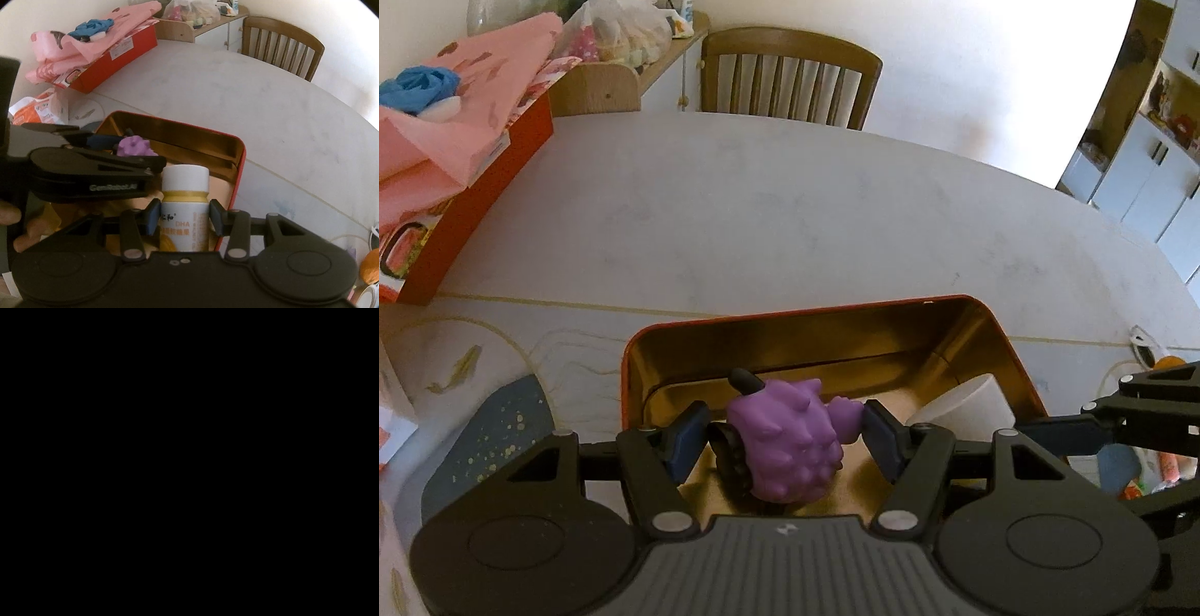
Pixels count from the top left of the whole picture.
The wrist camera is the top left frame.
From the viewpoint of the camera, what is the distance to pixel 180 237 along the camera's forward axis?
0.12 metres

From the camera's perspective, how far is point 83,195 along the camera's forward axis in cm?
8.8

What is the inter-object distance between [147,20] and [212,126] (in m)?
0.34

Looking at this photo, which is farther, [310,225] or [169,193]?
[310,225]

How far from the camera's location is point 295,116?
277 millimetres

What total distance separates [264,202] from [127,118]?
0.21 metres

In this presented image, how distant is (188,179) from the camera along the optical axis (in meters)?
0.13

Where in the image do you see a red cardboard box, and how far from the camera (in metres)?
(118,66), 0.401 metres

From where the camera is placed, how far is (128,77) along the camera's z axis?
0.38 meters

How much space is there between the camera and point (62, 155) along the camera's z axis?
0.304 ft

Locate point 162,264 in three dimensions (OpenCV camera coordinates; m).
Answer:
(-0.008, 0.034, 0.052)

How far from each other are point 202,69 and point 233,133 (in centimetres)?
20.3

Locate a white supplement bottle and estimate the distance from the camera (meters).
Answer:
[185,189], 0.126 meters

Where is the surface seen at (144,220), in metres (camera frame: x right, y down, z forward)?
(-0.023, 0.033, 0.096)

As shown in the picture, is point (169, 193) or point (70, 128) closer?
point (169, 193)

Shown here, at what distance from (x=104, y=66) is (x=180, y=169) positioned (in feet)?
1.28

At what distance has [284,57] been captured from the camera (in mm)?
748

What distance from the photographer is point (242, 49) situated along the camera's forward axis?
32.91 inches

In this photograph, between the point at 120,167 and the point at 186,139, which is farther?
the point at 186,139
